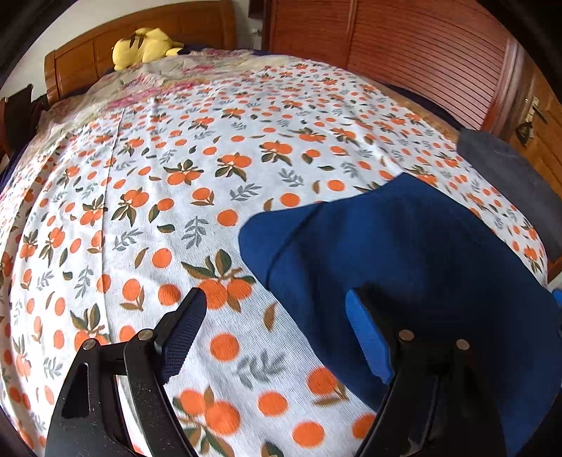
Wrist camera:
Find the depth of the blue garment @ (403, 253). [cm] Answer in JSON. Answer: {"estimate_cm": 11.6}
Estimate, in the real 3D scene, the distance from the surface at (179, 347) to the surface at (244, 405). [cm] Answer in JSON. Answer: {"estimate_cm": 7.0}
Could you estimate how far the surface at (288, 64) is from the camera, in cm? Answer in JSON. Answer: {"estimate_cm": 55.7}
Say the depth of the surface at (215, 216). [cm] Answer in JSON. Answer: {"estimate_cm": 19.9}
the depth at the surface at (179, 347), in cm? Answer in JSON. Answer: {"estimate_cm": 7.5}
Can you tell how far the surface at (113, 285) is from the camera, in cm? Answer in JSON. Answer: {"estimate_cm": 14.5}
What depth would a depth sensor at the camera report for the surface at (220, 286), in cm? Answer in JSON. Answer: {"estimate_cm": 15.8}
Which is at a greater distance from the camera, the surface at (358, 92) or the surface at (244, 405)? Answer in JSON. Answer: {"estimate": "surface at (358, 92)"}
